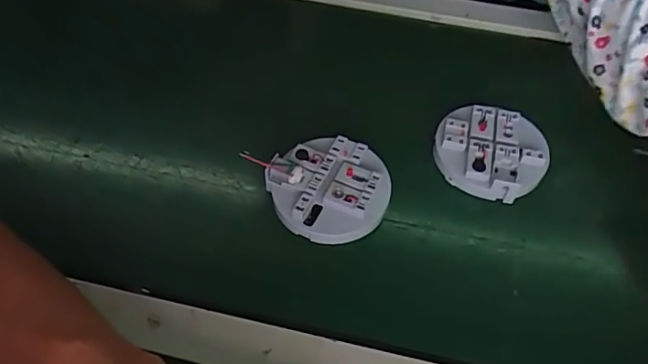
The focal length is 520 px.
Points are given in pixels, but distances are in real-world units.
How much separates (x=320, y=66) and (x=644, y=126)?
1.430 feet

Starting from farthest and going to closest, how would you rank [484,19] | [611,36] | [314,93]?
[314,93], [484,19], [611,36]

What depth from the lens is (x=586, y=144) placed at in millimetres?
548

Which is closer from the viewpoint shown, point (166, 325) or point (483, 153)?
point (166, 325)

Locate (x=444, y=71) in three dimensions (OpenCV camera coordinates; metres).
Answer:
(0.160, -0.147, 0.690)

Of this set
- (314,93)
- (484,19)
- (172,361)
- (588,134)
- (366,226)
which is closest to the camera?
(172,361)

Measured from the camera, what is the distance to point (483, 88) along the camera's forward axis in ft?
2.33

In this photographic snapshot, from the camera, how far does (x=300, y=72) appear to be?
0.78 metres

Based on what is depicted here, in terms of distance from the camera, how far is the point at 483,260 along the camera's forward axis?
89.8 cm

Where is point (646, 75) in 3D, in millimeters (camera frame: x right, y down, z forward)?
(284, -94, 455)

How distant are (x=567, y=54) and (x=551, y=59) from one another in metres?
0.02

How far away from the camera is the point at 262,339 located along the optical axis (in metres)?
0.38

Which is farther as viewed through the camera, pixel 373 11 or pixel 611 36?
pixel 373 11

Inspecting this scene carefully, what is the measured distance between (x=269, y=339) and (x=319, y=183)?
0.14 meters

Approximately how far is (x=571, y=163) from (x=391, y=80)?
0.27 m

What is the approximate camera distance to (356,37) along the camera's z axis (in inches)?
27.12

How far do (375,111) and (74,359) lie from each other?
0.61 metres

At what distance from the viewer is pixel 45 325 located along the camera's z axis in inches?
12.73

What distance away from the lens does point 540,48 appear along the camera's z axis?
599mm

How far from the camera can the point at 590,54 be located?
1.686ft

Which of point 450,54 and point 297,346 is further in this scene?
point 450,54

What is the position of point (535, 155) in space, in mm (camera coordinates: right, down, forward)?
(196, -25, 478)

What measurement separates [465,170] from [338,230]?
0.14 metres
